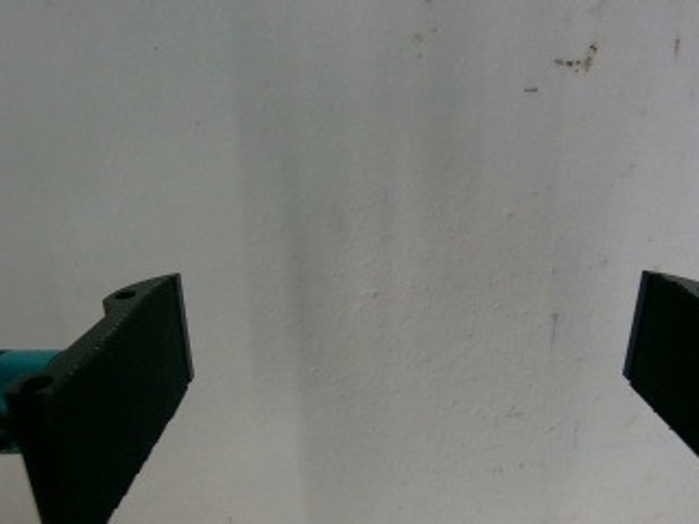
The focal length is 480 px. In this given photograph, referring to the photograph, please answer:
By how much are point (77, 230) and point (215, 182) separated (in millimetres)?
49

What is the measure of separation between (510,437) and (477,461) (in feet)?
0.06

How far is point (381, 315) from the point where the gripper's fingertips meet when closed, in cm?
6.2

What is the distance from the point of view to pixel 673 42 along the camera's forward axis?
0.501 ft

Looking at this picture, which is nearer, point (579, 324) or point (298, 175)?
point (298, 175)

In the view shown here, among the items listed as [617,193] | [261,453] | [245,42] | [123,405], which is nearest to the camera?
[123,405]

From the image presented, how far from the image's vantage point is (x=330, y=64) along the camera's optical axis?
148mm

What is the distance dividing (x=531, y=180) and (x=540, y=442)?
4.30 inches

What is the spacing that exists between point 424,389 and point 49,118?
6.24 inches

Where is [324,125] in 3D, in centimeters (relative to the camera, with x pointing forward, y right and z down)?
(15.3, -0.8, -4.4)

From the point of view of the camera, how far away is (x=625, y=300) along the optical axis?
0.586 feet

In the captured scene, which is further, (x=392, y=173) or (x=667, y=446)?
(x=667, y=446)

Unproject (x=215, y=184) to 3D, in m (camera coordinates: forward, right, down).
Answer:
(0.156, -0.044, -0.025)

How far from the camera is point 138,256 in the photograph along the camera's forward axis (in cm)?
16.1

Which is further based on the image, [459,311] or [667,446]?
[667,446]

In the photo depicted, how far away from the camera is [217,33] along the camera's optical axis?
0.469ft

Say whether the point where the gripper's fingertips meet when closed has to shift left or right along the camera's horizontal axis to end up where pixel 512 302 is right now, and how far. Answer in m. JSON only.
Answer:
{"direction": "right", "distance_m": 0.050}

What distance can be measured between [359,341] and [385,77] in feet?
0.30

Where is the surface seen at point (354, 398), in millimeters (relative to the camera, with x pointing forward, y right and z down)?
(183, 2, 53)

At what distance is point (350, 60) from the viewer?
0.484 ft

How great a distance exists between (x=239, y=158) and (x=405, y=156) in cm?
5.4

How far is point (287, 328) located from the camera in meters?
0.17

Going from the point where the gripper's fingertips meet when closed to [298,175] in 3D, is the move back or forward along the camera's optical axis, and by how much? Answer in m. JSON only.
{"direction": "forward", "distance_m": 0.045}

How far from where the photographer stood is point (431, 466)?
0.638 feet

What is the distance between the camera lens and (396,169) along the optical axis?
0.16 meters

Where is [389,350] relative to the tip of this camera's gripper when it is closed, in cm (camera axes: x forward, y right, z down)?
(6.6, 0.5, 2.5)

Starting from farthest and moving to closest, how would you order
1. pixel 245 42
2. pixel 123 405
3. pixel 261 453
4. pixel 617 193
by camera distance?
1. pixel 261 453
2. pixel 617 193
3. pixel 245 42
4. pixel 123 405
